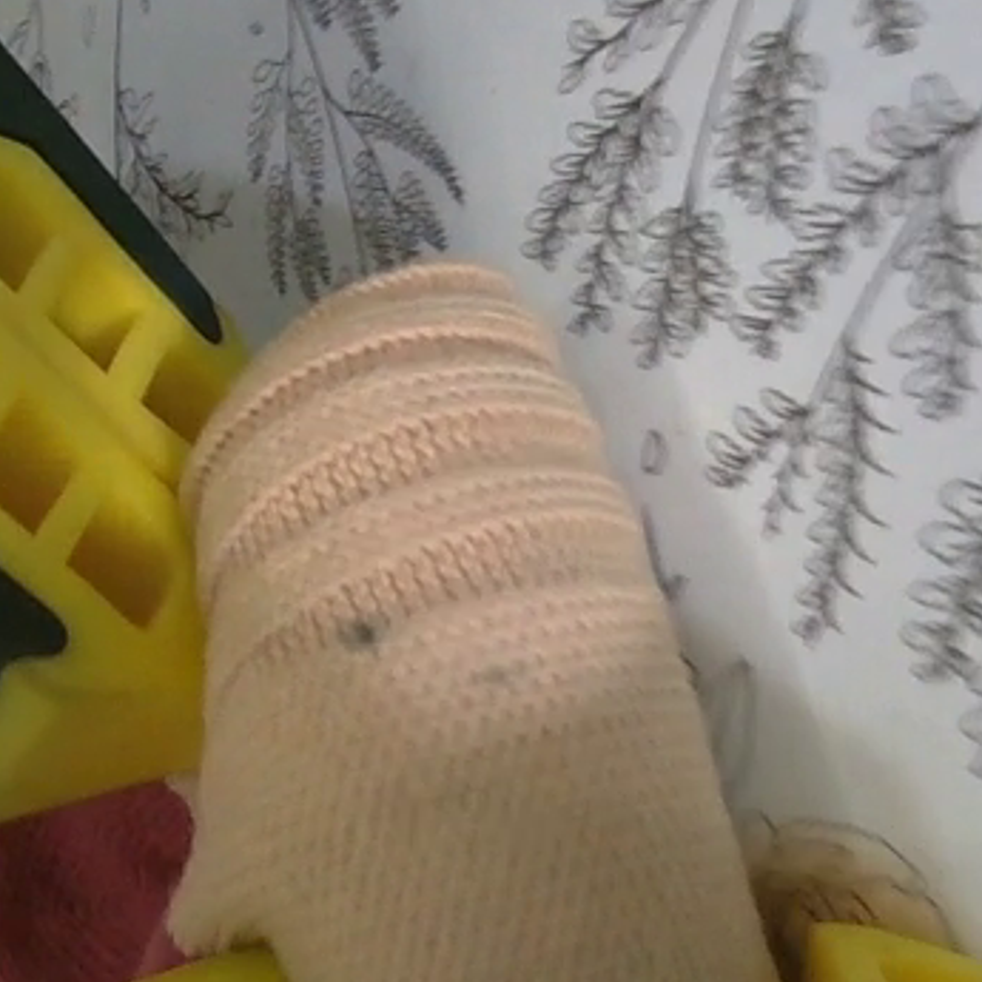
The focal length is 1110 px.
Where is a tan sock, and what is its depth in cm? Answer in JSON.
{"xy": [459, 806], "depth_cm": 7.6}
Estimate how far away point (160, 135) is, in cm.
17.3
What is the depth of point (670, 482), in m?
0.11
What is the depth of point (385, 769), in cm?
7.6
